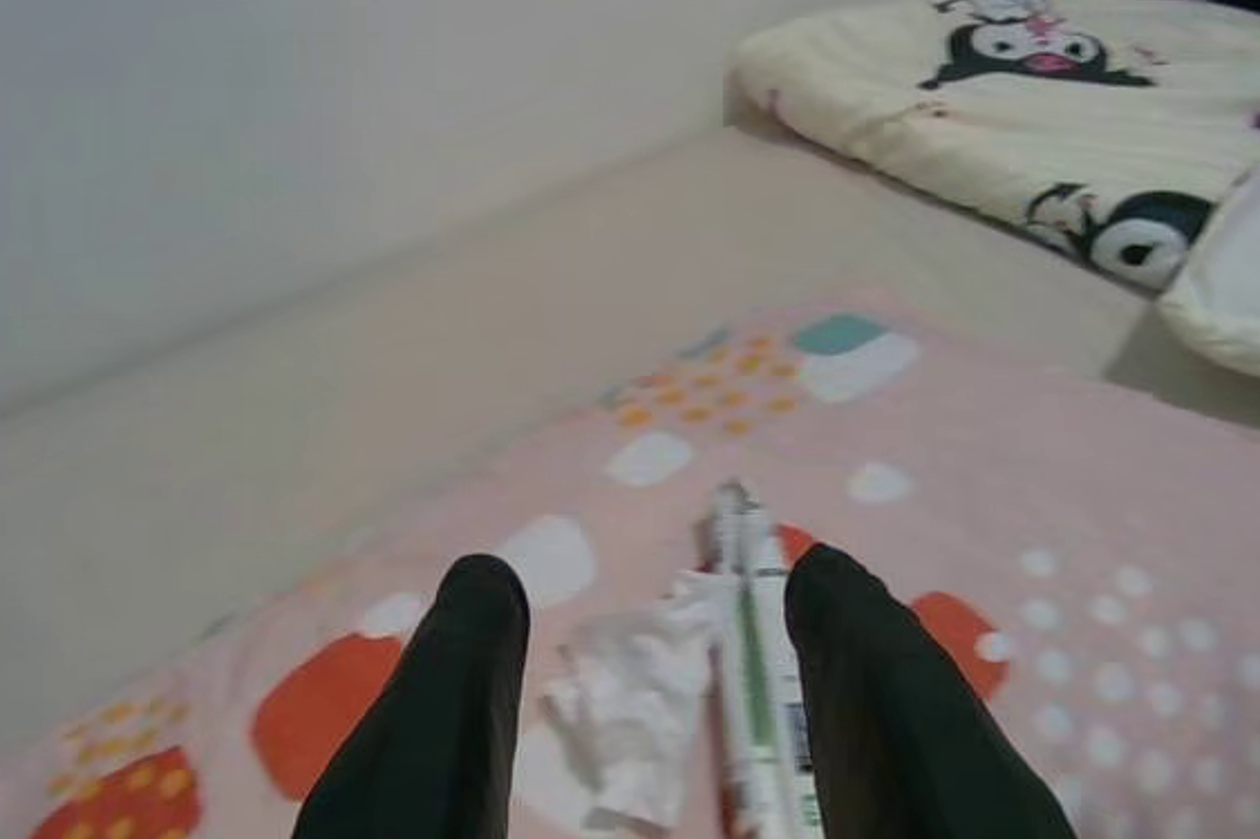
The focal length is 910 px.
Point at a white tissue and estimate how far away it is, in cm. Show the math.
Location: (632, 701)
Endpoints: (600, 809), (644, 608)
Span in the image = sqrt((644 - 600)^2 + (809 - 608)^2) = 206 px
Real span: about 6.8 cm
Depth = focal length * real span / span in the image = 910 * 6.8 / 206 = 30.0 cm
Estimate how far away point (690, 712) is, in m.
0.304
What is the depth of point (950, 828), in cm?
6.4
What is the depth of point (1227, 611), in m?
0.342
